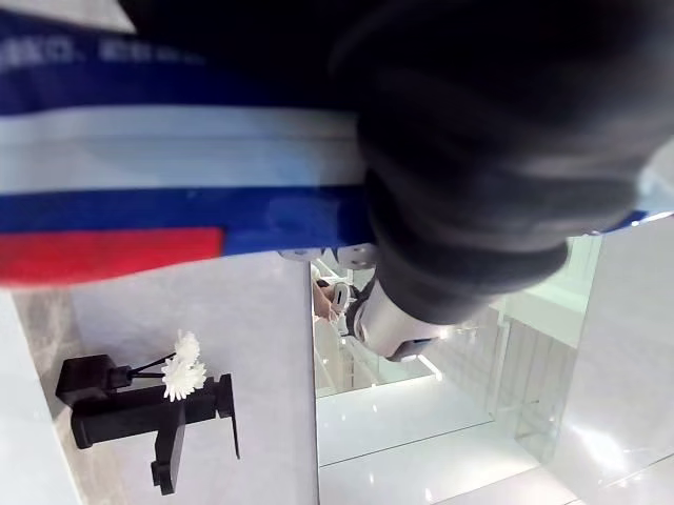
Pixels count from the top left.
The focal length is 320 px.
Q: Length of the straight line joining point (116, 160) and point (290, 282), in cm? No need to be exact. Format: JSON
A: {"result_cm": 39}
Q: What is the distance between the camera and point (290, 282), in cm? No need to be exact. Format: JSON
A: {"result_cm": 45}
Q: What distance separates point (181, 161) from the camera, in cm? No need to be exact. Format: JSON
A: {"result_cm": 6}
Q: How far from point (290, 248) is point (242, 136), in cm? No need to be exact. Format: JSON
A: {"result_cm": 3}
Q: Point (173, 48) — depth, in cm? No need to be exact. Format: JSON
A: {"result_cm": 6}
Q: Tell me how far into the scene point (290, 248) sits, measured from the camera. Give it in cm. No need to be exact. Format: JSON
A: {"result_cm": 8}
